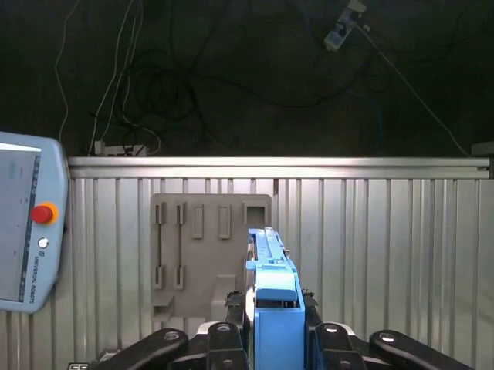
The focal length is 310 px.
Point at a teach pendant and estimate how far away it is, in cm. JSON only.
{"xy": [27, 223], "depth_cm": 50.3}
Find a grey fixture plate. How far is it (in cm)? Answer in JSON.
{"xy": [201, 255], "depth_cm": 53.1}
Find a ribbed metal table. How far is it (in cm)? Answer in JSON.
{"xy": [386, 255], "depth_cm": 54.0}
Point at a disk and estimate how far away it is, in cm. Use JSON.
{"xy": [272, 287], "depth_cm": 12.6}
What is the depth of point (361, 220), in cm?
53.9
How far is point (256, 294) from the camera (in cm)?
12.8
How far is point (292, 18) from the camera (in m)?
1.339
